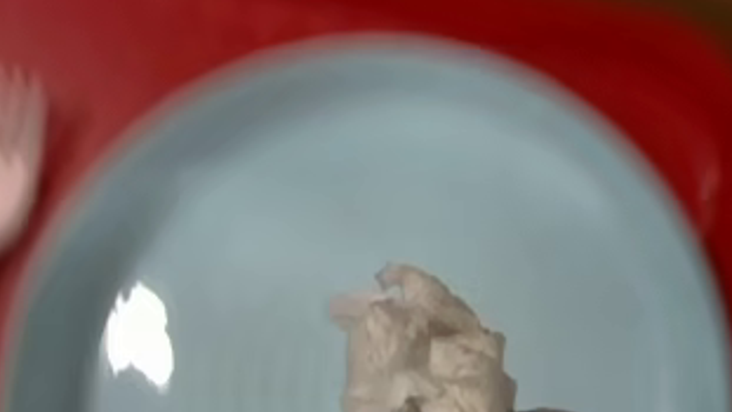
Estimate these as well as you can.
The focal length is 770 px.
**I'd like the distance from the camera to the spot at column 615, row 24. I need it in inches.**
8.3 in

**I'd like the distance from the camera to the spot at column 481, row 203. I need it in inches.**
8.3 in

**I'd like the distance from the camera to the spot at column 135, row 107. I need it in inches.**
9.2 in

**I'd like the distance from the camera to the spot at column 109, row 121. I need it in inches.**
9.2 in

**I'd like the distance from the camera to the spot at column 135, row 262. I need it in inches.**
8.6 in

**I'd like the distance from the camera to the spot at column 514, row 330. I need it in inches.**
8.0 in

